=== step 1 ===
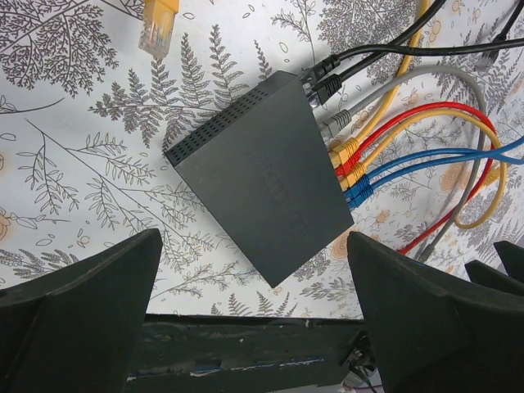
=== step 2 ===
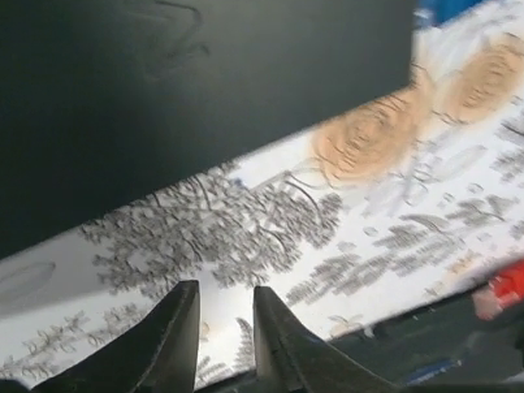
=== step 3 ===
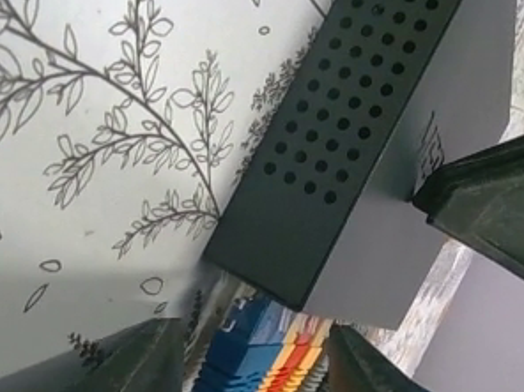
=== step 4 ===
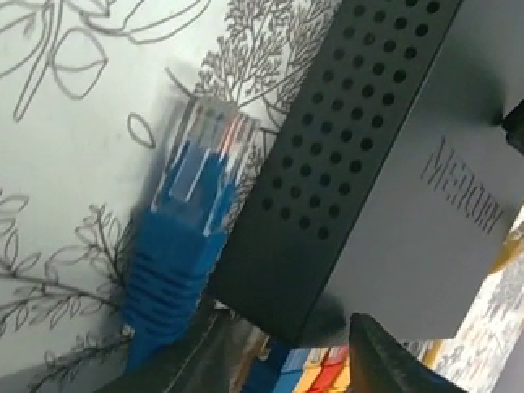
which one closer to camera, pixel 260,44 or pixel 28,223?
pixel 28,223
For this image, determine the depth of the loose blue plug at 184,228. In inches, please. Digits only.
4.4
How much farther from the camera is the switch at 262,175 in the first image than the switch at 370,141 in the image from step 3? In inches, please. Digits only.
3.4
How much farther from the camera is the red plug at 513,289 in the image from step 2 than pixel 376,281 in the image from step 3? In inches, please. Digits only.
2.2
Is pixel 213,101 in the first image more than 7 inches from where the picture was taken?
Yep
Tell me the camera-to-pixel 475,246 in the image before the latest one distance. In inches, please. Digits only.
7.3
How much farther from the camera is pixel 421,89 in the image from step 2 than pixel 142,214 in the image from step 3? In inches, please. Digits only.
1.4
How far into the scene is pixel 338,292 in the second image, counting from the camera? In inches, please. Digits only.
8.0
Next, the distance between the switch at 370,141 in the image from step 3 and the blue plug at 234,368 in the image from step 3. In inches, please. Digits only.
2.2
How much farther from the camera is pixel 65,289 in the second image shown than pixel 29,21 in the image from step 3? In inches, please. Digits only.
2.3
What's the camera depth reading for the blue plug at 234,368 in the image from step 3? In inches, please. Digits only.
5.9
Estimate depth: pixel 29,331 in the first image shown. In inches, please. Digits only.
2.5
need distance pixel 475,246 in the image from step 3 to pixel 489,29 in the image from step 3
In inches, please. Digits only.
2.2
